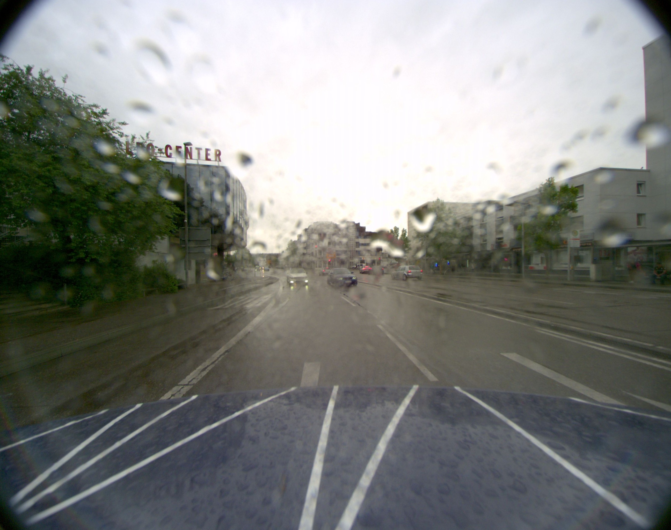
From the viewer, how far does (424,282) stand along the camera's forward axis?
19265 mm

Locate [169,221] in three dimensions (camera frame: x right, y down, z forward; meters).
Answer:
(-8.20, -2.24, 11.57)

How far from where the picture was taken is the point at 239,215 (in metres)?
27.5

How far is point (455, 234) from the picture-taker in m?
31.2

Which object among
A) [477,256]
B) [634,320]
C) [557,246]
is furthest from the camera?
[477,256]

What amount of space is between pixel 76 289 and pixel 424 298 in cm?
1518

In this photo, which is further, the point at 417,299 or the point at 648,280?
the point at 648,280

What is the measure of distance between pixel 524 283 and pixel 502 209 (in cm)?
1742

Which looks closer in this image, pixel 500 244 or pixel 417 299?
pixel 417 299

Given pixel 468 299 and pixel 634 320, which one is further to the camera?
pixel 468 299

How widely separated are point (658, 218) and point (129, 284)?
128 ft

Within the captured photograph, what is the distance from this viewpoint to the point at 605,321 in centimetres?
626

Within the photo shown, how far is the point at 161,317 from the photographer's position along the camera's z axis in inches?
319

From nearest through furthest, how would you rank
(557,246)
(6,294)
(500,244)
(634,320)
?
(634,320)
(6,294)
(557,246)
(500,244)

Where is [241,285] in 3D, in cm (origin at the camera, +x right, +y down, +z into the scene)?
(-953, 174, 2360)

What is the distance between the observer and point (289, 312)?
29.2 ft

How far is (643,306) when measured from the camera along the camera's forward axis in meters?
8.01

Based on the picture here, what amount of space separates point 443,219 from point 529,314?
2877cm

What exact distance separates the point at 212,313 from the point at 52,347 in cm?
437

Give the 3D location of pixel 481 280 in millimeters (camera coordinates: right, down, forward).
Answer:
(12532, 1077, 20464)

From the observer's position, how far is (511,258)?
102ft

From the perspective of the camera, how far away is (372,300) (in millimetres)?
11104

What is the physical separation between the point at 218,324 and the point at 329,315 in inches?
138
